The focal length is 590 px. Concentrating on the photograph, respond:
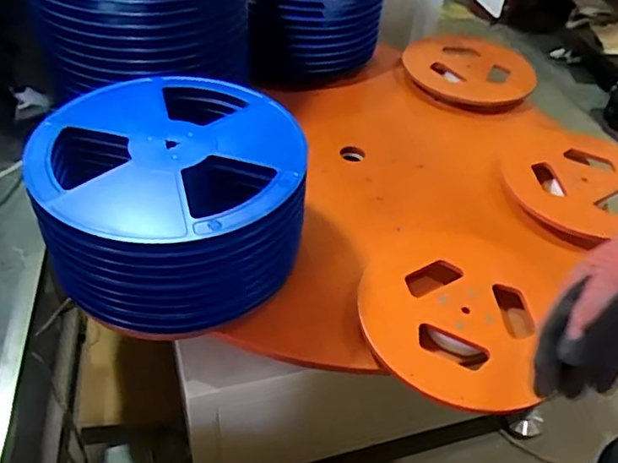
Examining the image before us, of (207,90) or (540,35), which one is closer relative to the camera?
(207,90)

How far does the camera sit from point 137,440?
1.15m

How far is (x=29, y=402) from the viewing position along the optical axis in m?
1.03

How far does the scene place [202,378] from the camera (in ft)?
2.59

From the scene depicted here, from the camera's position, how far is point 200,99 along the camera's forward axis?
815mm

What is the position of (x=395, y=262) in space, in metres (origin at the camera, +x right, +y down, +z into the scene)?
(0.118, 0.042, 0.799)

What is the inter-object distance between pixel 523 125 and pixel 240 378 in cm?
73.1

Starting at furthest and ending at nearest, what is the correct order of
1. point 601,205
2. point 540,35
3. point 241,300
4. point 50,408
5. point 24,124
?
point 540,35 > point 24,124 > point 50,408 > point 601,205 > point 241,300

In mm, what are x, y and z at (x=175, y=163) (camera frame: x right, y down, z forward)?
(-155, -79, 680)

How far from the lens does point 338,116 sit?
1110 mm

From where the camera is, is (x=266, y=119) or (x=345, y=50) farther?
(x=345, y=50)

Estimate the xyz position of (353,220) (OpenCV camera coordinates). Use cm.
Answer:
(7.0, -1.7, 92.5)

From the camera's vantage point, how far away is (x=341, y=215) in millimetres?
934

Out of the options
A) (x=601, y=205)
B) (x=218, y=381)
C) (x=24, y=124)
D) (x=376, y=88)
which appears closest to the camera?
(x=218, y=381)

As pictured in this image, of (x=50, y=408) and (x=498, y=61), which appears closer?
(x=50, y=408)

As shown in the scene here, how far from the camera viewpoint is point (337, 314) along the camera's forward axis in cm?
85.7

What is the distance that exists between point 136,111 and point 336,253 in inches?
13.89

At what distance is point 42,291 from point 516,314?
3.074 ft

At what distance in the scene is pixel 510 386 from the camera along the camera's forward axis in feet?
2.21

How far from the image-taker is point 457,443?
1.17 m

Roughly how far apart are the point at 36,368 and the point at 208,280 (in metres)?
0.64

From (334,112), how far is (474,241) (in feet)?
1.33

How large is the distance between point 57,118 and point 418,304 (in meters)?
0.51
